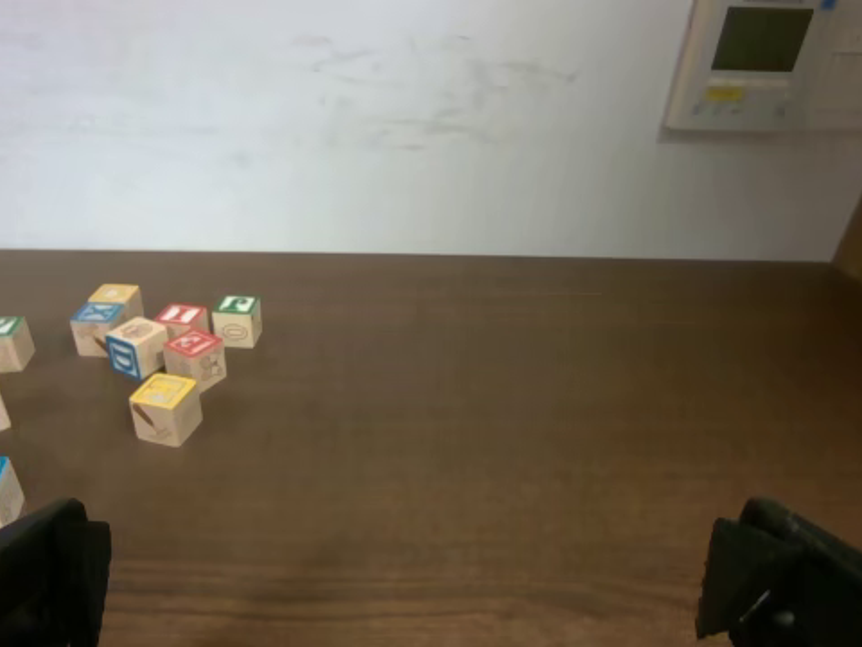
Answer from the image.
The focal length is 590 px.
Placing a thin print of this photo face up on a lightbox and looking down, which side would the green-and-white-faced small wooden cube near (236, 317) appear on: right or left? -> Left.
Suppose the yellow-faced cube near (164, 401) gets bumped rightward in the photo. Does that move it toward the centre? -> Yes.
To move the green-and-white-faced small wooden cube near (236, 317) to the centre of the picture, should it be slid left or right? -> Right.
